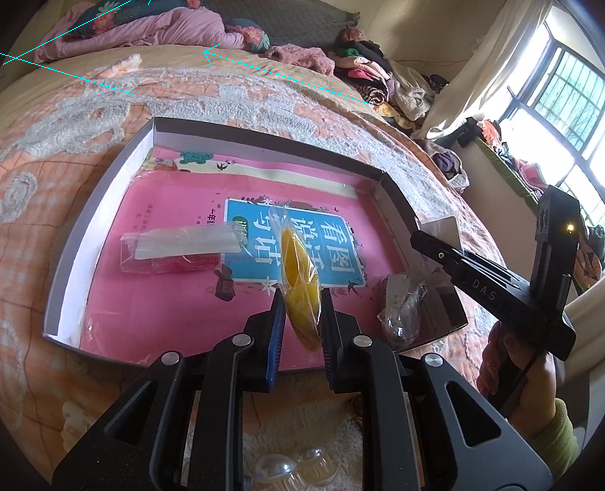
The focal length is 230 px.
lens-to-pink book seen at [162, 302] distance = 0.123 metres
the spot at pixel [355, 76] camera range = 1.253 metres
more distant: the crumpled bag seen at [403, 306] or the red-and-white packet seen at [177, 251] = The crumpled bag
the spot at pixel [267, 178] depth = 0.243 metres
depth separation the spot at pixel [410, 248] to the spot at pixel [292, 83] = 0.328 metres
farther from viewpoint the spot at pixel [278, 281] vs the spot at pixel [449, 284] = The spot at pixel [449, 284]
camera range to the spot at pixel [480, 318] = 0.242 metres
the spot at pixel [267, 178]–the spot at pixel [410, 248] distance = 0.177 metres
